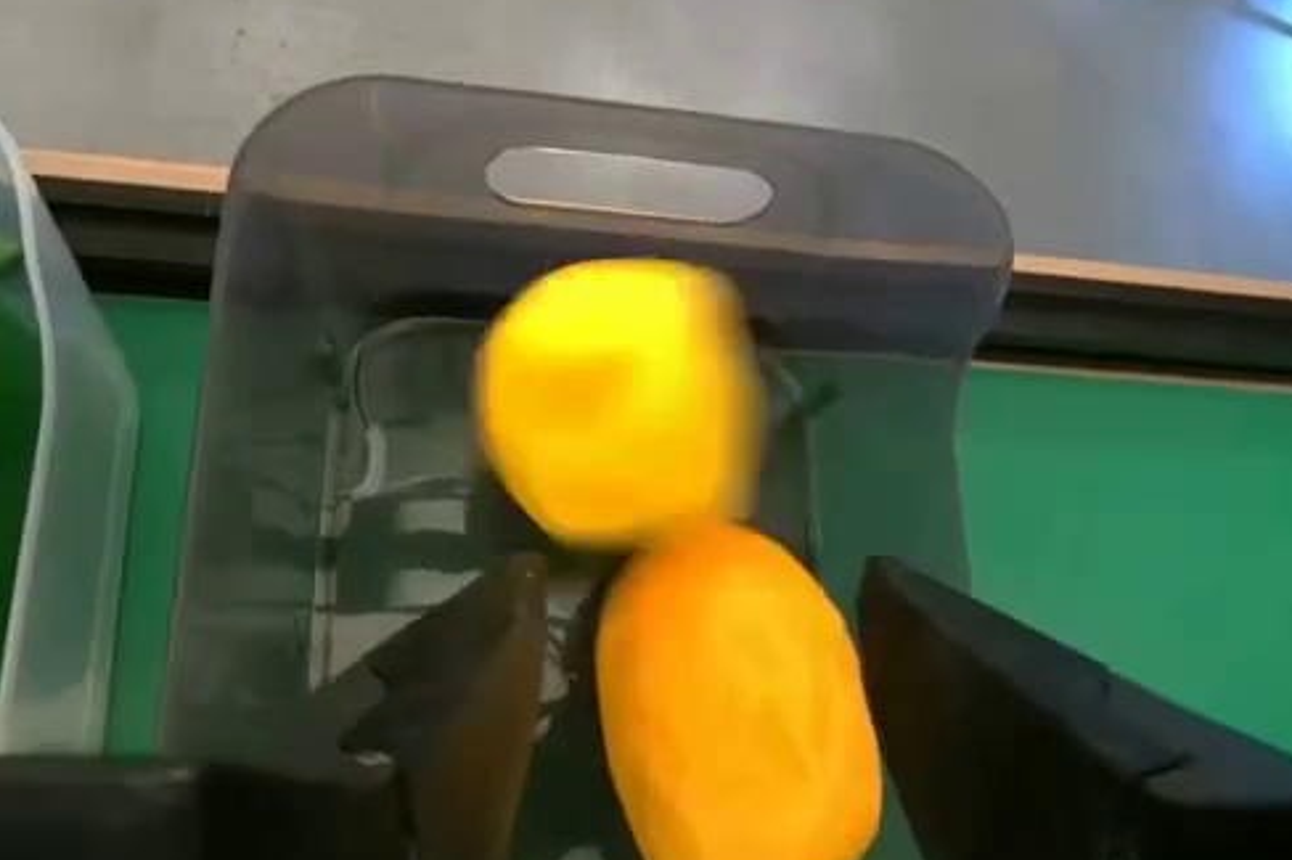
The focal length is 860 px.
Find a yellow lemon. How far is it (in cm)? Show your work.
Pixel: (618, 377)
Edges: (582, 262), (653, 534)
Apparent span = √((653 - 582)² + (534 - 262)²) = 281 px
True span ≈ 5.4 cm
Distance from the camera = focal length × true span / apparent span = 860 × 5.4 / 281 = 16.5 cm
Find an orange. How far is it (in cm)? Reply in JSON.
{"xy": [729, 665], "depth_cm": 15.1}
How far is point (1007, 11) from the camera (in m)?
1.390
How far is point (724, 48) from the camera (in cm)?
125.8
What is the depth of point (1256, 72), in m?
1.457
